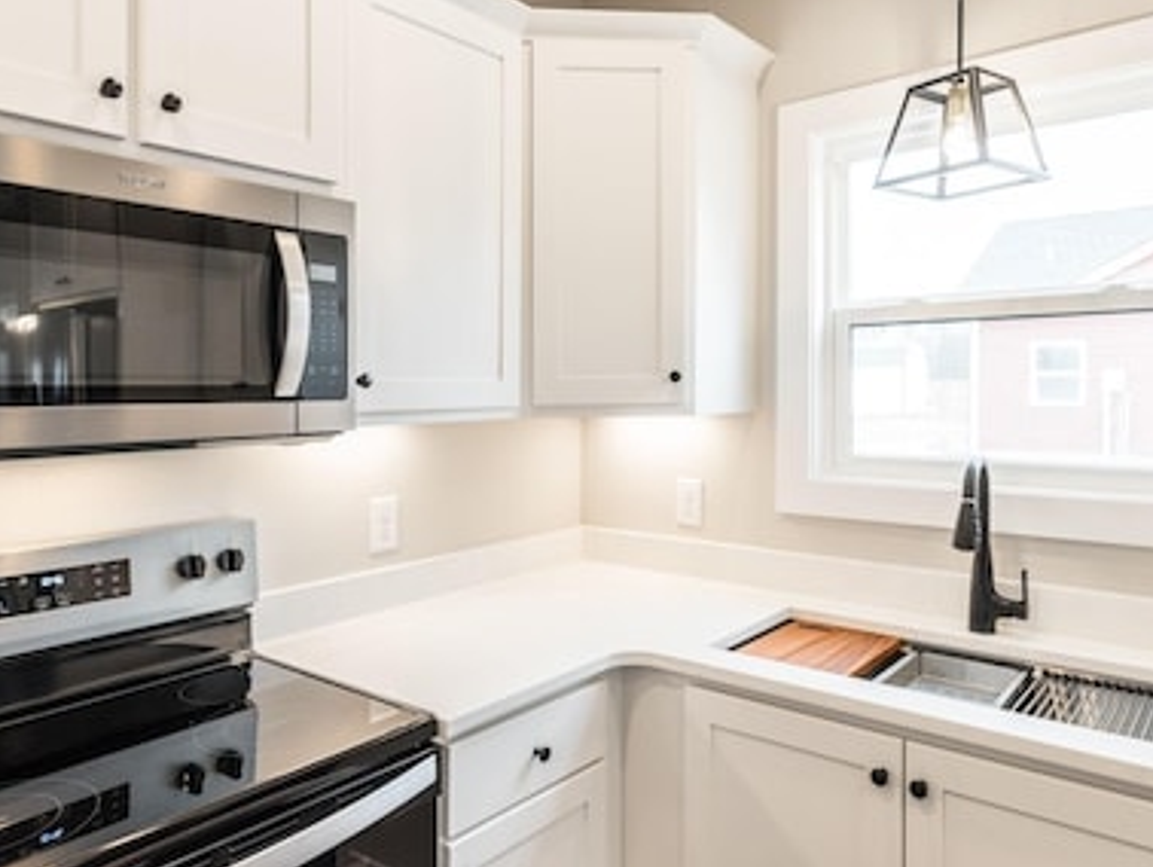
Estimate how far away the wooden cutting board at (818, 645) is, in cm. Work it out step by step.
Edge pixels: (732, 650), (905, 644)
Physical size: about 36.8 cm
Size in pixels = sqrt((905 - 732)^2 + (650 - 644)^2) = 173 px
Focal length: about 930 px
Distance from the camera = focal length * physical size / size in pixels = 930 * 36.8 / 173 = 197.8 cm
